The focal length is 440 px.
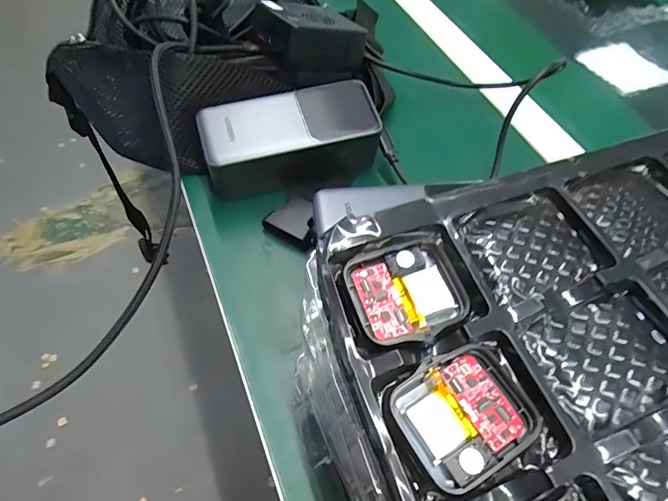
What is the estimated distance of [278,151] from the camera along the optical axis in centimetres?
30.7

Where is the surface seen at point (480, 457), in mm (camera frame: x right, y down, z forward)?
(46, 65, 137)

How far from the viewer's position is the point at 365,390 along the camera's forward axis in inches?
5.72

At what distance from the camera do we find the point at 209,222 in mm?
333

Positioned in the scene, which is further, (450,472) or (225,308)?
(225,308)

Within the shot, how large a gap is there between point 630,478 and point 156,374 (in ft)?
2.953

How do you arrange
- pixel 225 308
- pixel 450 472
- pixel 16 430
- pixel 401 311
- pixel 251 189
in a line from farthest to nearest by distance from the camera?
pixel 16 430 > pixel 251 189 > pixel 225 308 > pixel 401 311 > pixel 450 472

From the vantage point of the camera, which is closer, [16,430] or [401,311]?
[401,311]

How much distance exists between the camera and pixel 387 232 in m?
0.179

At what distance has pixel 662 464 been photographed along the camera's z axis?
0.458 ft

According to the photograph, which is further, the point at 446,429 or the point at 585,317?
the point at 585,317

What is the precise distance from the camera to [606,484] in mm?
132

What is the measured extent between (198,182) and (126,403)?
2.377 feet

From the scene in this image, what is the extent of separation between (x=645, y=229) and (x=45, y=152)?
1.322m

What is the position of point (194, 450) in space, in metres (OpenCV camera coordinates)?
(-0.274, 0.393, 0.858)

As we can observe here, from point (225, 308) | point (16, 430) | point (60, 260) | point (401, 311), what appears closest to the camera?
point (401, 311)

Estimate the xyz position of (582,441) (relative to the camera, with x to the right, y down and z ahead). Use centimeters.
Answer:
(7.8, 6.0, 13.8)

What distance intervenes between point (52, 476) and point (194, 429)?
0.869 feet

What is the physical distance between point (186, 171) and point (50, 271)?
91.7cm

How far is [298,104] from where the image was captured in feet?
1.061

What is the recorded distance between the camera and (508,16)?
1.216 metres

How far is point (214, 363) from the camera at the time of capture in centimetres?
90.7

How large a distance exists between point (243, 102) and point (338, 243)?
7.50 inches
